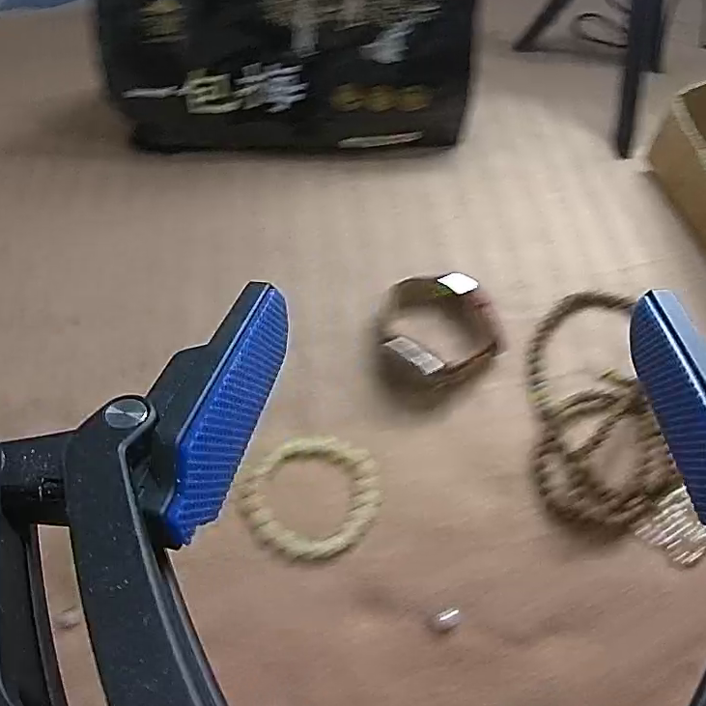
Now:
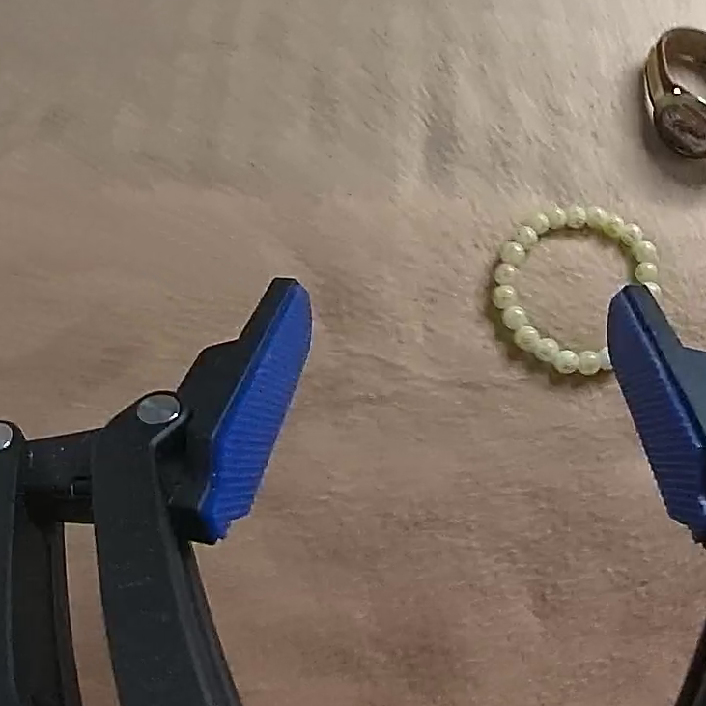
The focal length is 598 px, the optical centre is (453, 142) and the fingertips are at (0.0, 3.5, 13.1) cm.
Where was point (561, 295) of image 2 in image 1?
[299, 500]
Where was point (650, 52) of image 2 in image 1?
[386, 302]
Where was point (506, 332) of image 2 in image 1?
[254, 527]
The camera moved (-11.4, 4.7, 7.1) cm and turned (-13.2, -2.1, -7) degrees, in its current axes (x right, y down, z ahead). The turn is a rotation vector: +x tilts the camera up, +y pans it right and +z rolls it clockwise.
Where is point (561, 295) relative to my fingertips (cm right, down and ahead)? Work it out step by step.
In image 1: (299, 500)
Lens distortion: too large to triangulate
Depth ~ 19.3 cm
Right of the camera ~ 3.6 cm
Down from the camera ~ 5.1 cm
Offset = (right, down, depth) - fingertips = (3.6, 5.1, 19.3) - (0.0, 3.5, 13.1) = (3.6, 1.6, 6.2) cm
Would the fingertips close on that exact spot? no
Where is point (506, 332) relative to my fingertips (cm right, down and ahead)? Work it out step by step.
In image 1: (254, 527)
Lens distortion: too large to triangulate
Depth ~ 18.4 cm
Right of the camera ~ 1.7 cm
Down from the camera ~ 6.1 cm
Offset = (right, down, depth) - fingertips = (1.7, 6.1, 18.4) - (0.0, 3.5, 13.1) = (1.7, 2.6, 5.3) cm
Would the fingertips close on that exact spot? no
